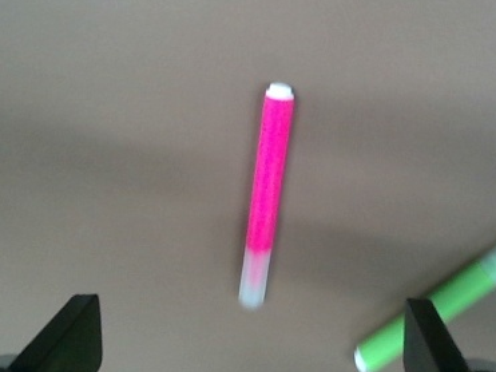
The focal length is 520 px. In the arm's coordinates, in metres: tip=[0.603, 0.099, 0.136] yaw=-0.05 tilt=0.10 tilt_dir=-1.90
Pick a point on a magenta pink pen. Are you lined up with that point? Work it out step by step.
Magenta pink pen: at (278, 106)
Going straight down, the gripper lands at: (276, 183)
Offset right in the picture ≈ 0.003 m
Offset up in the picture ≈ 0.044 m
Picture right, in the arm's axes = (cos(yaw), sin(yaw)) = (cos(-0.05), sin(-0.05)) = (0.999, -0.050)
Picture up, in the arm's axes = (-sin(yaw), cos(yaw)) = (0.050, 0.999)
Move = offset right × picture right + offset up × picture up = 0.003 × (0.999, -0.050) + 0.044 × (0.050, 0.999) = (0.005, 0.044) m
Target = tip + move = (0.603, 0.099) + (0.005, 0.044) = (0.608, 0.143) m
Length of the move = √(0.005² + 0.044²) = 0.044 m
Lined up (within 0.02 m)? 0.044 ≥ 0.02, so no
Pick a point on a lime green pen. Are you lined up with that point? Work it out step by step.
Lime green pen: at (473, 281)
Going straight down, the gripper lands at: (276, 183)
Offset right in the picture ≈ 0.114 m
Offset up in the picture ≈ -0.062 m
Picture right, in the arm's axes = (cos(yaw), sin(yaw)) = (cos(-0.05), sin(-0.05)) = (0.999, -0.050)
Picture up, in the arm's axes = (-sin(yaw), cos(yaw)) = (0.050, 0.999)
Move = offset right × picture right + offset up × picture up = 0.114 × (0.999, -0.050) + (-0.062) × (0.050, 0.999) = (0.111, -0.068) m
Target = tip + move = (0.603, 0.099) + (0.111, -0.068) = (0.714, 0.031) m
Length of the move = √(0.111² + (-0.068)²) = 0.130 m
Lined up (within 0.02 m)? 0.130 ≥ 0.02, so no
